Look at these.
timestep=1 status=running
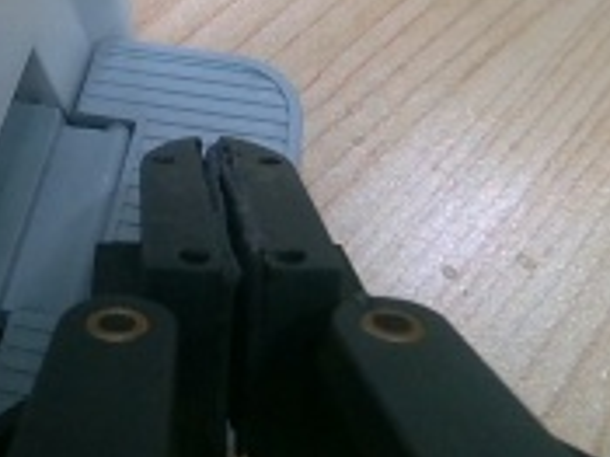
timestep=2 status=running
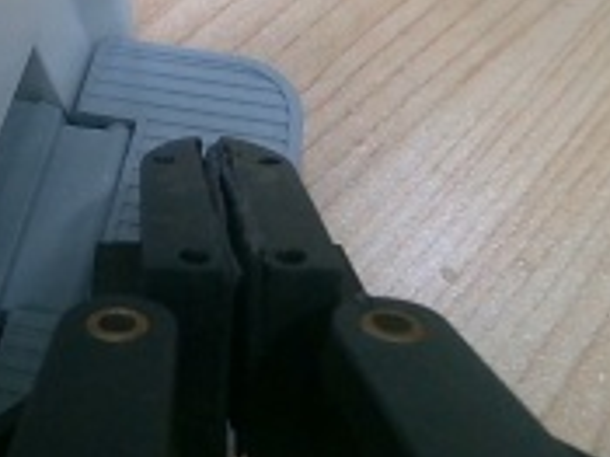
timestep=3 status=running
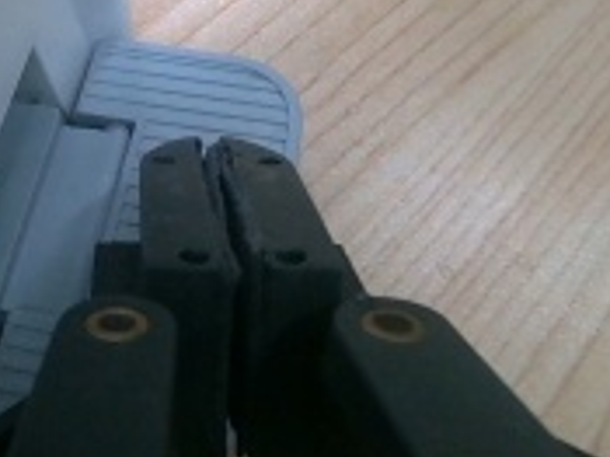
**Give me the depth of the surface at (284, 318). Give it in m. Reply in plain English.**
I'd say 0.08 meters.

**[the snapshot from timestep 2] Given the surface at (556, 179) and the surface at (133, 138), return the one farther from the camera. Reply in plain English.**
That would be the surface at (556, 179).

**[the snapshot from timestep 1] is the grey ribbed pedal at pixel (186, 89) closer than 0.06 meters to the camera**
no

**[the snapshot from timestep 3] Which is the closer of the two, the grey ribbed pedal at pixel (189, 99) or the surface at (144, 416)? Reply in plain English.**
The surface at (144, 416) is nearer the lens.

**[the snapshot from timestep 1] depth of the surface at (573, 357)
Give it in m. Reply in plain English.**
0.12 meters from the camera.

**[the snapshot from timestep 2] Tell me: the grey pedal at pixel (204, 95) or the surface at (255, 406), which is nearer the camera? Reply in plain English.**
The surface at (255, 406) is nearer the lens.

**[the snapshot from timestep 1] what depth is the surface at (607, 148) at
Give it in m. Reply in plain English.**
0.14 meters, roughly.

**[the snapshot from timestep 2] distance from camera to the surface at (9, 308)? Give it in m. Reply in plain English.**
Roughly 0.10 meters.

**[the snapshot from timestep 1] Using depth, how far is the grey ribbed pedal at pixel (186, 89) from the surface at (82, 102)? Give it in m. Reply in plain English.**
About 0.02 meters apart.

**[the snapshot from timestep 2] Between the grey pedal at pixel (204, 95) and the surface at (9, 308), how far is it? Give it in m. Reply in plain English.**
About 0.05 meters, straight-line.

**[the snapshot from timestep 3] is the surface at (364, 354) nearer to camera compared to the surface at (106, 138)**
yes

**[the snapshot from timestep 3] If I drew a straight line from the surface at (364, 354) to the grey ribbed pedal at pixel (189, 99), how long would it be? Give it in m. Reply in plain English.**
Straight line: 0.07 meters.

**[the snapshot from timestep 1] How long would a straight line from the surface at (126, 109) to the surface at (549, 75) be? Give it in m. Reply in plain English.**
Around 0.08 meters.

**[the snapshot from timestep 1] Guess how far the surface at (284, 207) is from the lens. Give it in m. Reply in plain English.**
About 0.09 meters from the camera.

